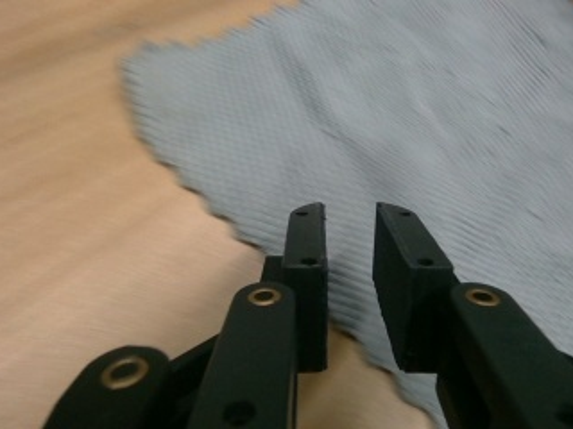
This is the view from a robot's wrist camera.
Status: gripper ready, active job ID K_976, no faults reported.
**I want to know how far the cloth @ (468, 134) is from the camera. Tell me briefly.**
Along the camera's viewing axis, the cloth @ (468, 134) is 17.8 centimeters out.

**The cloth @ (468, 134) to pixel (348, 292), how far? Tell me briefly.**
As the crow flies, the cloth @ (468, 134) to pixel (348, 292) is 10.4 centimeters.

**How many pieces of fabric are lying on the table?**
There is one piece of fabric on the table.

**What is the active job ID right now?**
The job ID is K_976.

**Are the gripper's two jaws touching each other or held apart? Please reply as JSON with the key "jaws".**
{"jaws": "held apart"}

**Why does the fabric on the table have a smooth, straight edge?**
It doesn't; its edge is zigzag.

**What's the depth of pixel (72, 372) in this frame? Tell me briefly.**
Pixel (72, 372) has a depth from the camera of 10.9 centimeters.

